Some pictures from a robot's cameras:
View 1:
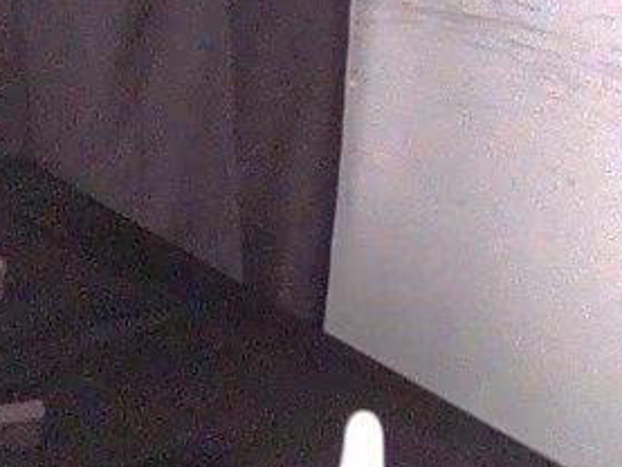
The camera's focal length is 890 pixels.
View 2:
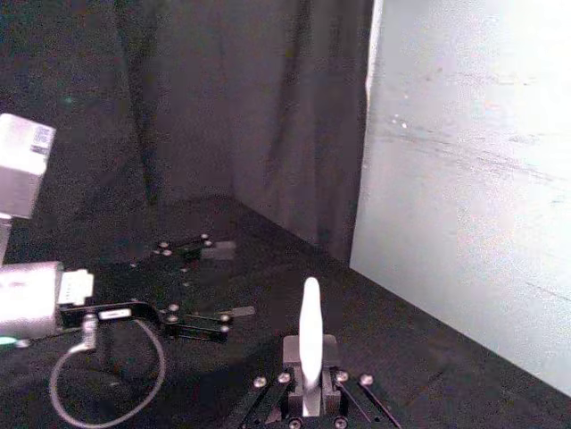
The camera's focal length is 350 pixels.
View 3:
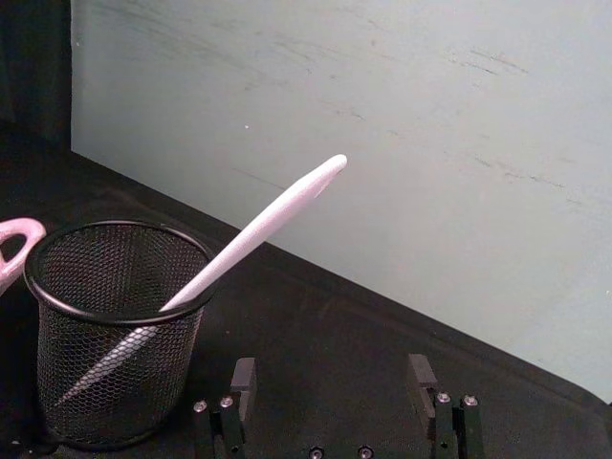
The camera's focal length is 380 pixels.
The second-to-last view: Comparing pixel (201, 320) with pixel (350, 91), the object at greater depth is pixel (350, 91).
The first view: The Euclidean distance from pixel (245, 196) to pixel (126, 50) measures 0.196 m.
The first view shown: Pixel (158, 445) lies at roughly 0.475 m from the camera.
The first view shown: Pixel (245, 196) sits 0.929 m from the camera.
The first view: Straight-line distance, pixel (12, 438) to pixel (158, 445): 0.149 m.
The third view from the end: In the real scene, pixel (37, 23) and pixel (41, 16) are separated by 0.008 m, point to point.
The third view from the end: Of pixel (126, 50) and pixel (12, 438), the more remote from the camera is pixel (126, 50).
